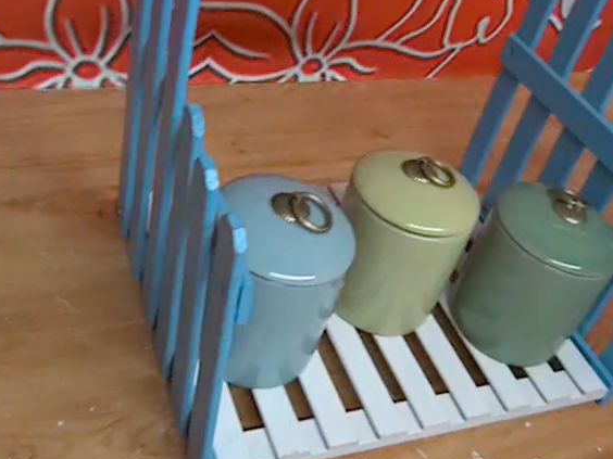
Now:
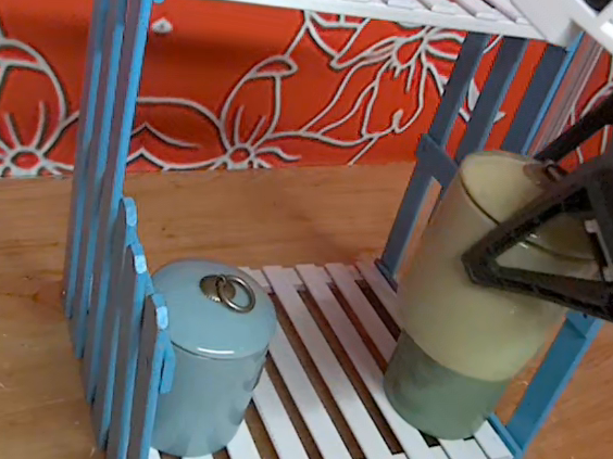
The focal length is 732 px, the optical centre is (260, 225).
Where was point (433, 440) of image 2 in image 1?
[521, 372]
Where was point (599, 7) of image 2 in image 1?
moved
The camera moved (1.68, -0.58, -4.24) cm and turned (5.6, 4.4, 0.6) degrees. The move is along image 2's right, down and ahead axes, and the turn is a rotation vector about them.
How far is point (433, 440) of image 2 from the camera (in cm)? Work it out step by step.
Same point in image 1: (521, 372)
Lens distortion: small, but non-square pixels can throw off triangulation
Depth ≈ 52.3 cm
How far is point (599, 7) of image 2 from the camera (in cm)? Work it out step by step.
Same point in image 1: it moved, so can't triangulate
Depth ≈ 29.3 cm
